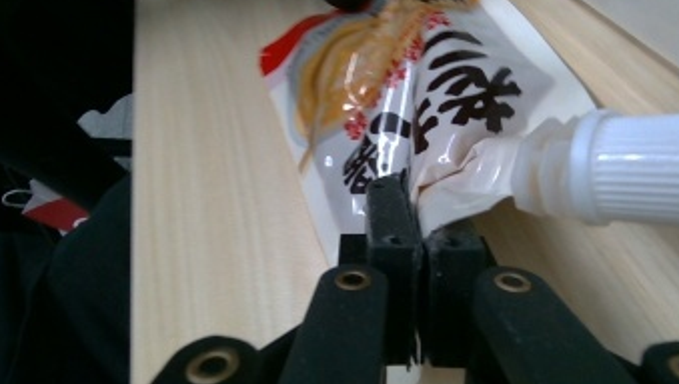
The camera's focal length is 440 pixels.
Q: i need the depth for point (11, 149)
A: Its depth is about 364 millimetres.
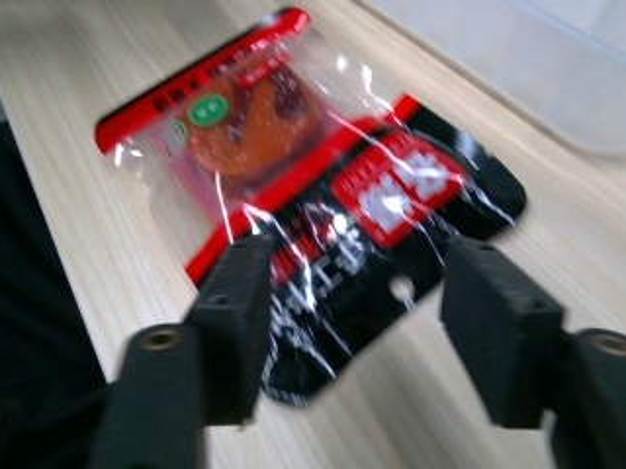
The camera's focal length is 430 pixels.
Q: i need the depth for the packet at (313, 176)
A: Its depth is about 164 millimetres.
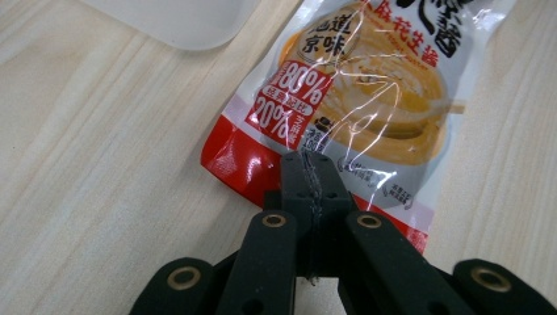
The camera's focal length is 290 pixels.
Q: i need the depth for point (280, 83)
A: Its depth is about 113 millimetres.
